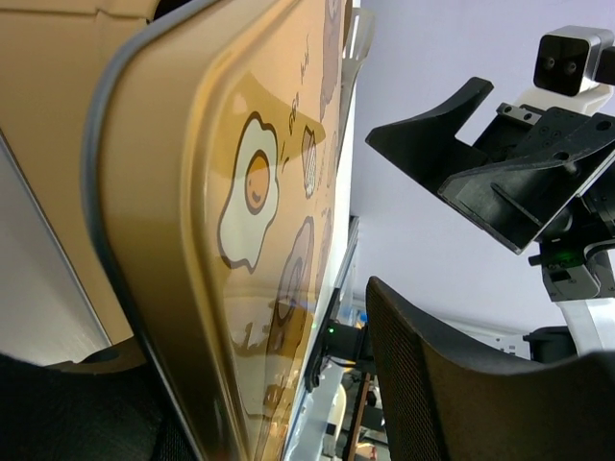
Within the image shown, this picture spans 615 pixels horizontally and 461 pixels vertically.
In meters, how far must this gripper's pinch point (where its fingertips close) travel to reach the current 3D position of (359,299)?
0.93

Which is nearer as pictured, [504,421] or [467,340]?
[504,421]

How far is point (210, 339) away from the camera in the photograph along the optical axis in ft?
0.22

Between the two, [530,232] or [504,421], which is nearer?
[504,421]

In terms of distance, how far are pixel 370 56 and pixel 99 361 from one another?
700 millimetres

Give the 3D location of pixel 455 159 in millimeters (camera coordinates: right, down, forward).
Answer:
(125, -62, 320)

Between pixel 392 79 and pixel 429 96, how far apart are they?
7.3 centimetres

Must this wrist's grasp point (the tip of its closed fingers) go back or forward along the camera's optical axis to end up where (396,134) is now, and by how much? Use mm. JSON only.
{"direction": "forward", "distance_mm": 154}

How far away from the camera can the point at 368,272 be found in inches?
39.79

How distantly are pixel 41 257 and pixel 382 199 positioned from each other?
0.78 meters

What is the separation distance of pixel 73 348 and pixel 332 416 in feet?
3.22

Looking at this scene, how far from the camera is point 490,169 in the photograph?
0.726 feet

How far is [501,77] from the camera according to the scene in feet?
2.04

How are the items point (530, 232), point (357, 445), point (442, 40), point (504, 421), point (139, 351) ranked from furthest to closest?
point (357, 445) → point (442, 40) → point (530, 232) → point (139, 351) → point (504, 421)

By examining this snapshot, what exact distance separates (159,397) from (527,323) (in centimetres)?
99.8

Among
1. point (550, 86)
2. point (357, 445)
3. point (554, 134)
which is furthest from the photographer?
point (357, 445)

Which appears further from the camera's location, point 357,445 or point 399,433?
point 357,445

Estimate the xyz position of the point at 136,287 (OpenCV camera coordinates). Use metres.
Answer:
(-0.027, 0.009, 0.060)

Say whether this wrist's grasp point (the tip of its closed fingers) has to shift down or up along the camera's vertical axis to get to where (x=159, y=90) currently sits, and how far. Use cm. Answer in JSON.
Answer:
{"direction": "up", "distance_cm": 3.9}

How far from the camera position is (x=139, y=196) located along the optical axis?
0.181 feet

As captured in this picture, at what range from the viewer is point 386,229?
91.0 cm

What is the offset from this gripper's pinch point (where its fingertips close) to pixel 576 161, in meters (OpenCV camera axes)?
(0.170, -0.062, 0.083)

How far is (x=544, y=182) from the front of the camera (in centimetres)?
24.0

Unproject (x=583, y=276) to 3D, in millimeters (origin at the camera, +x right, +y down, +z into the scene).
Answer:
(252, 40, 341)

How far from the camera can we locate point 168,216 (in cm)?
5.5

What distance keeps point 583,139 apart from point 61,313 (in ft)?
0.95

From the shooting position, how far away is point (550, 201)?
0.790 feet
